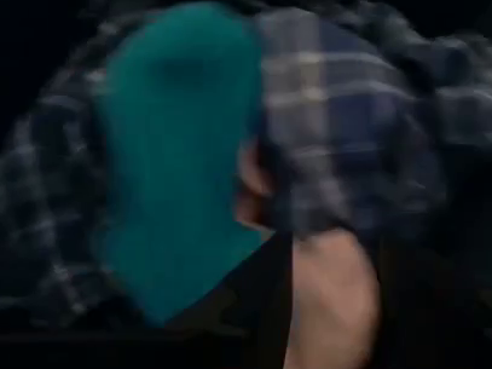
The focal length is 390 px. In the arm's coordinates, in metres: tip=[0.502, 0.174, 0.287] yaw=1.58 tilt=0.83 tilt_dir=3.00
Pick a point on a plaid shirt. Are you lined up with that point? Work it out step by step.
Plaid shirt: pixel (360, 167)
Where the gripper would land if lowered vertically: (308, 287)
Offset right in the picture: about 0.021 m
Offset up in the picture: about 0.050 m
Picture right, in the arm's axes = (cos(yaw), sin(yaw)) = (cos(1.58), sin(1.58)) = (-0.009, 1.000)
Picture up, in the arm's axes = (-sin(yaw), cos(yaw)) = (-1.000, -0.009)
Move = offset right * picture right + offset up * picture up = 0.021 * (-0.009, 1.000) + 0.050 * (-1.000, -0.009) = (-0.050, 0.021) m
Target = tip + move = (0.502, 0.174) + (-0.050, 0.021) = (0.452, 0.195) m
Length of the move = sqrt((-0.050)^2 + 0.021^2) = 0.054 m
Lined up (within 0.02 m)? 0.054 >= 0.02, so no
